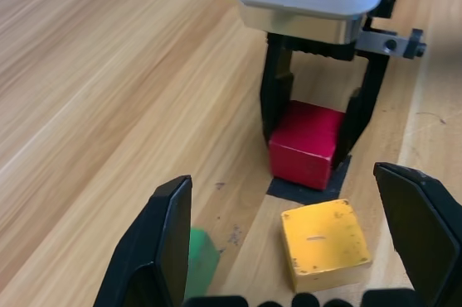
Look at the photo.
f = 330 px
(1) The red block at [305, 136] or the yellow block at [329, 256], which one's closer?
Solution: yellow block
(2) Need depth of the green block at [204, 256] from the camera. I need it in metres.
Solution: 0.185
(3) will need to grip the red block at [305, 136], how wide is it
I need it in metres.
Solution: 0.041
